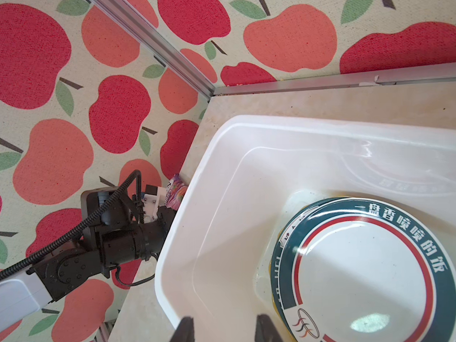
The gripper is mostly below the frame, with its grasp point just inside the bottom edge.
> Is the plate seen at x=367, y=295 sitting left or right of the fingertips?
right
> how much further forward from the jaw tips to the plate seen at x=367, y=295
Give it in cm. Number only.
12.9
